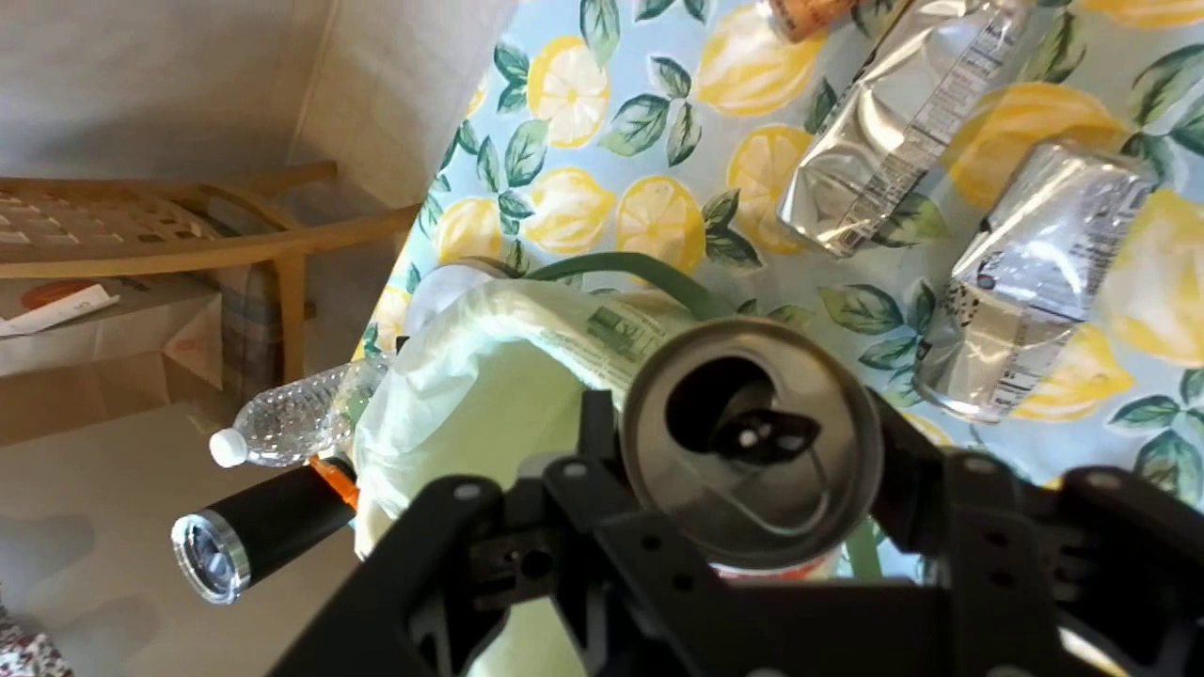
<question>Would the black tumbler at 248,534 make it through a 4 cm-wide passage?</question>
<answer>Nope.</answer>
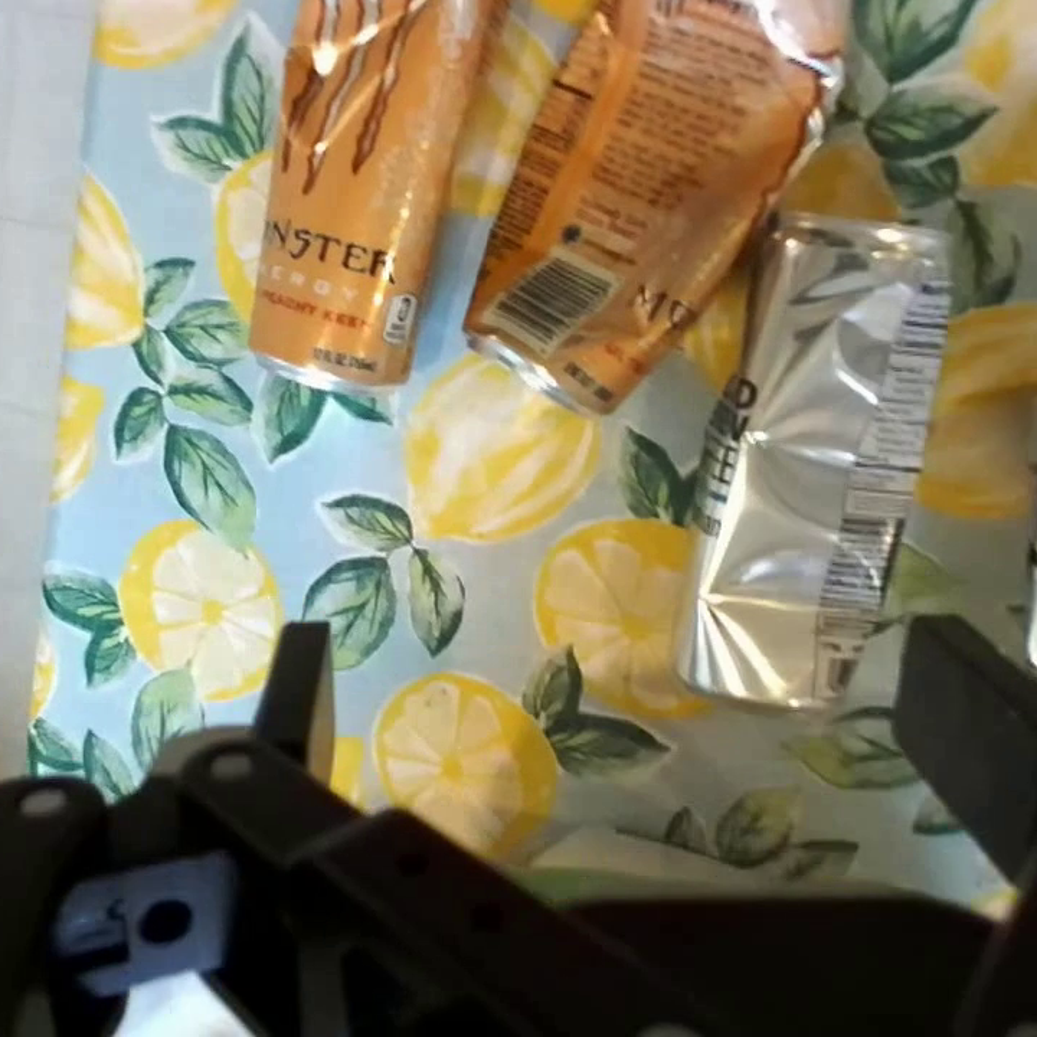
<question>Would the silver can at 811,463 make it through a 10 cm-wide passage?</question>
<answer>Yep.</answer>
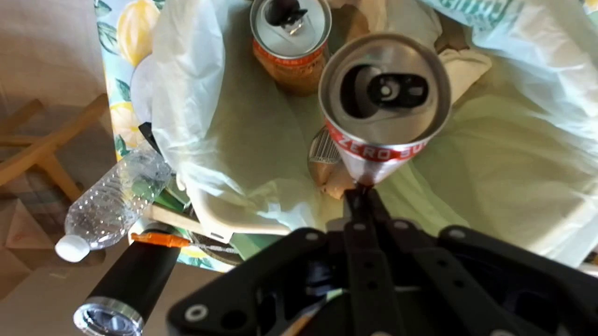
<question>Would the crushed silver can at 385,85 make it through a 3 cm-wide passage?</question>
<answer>Nope.</answer>
